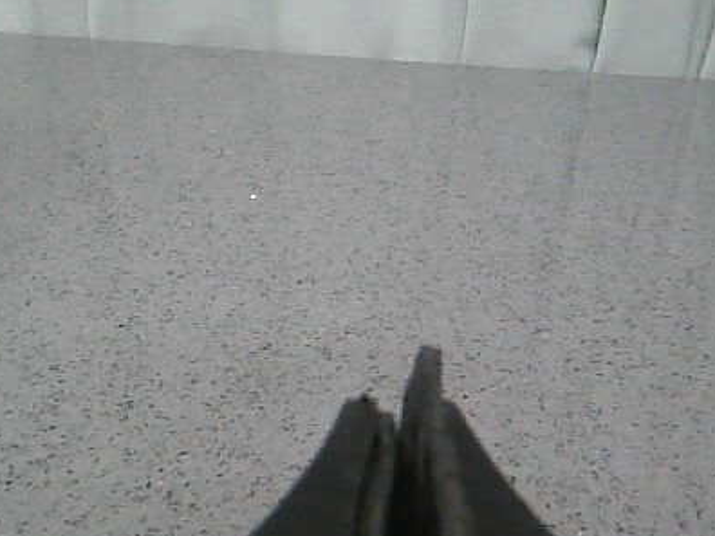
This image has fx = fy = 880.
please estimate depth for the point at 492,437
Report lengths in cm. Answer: Looks like 35.6cm.
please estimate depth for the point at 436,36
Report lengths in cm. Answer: Looks like 75.5cm.
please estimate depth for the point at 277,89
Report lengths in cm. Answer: Looks like 68.7cm.
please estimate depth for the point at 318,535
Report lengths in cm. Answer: Looks like 8.2cm.
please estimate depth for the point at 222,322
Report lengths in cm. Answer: Looks like 42.0cm.
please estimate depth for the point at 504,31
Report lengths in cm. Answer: Looks like 75.0cm.
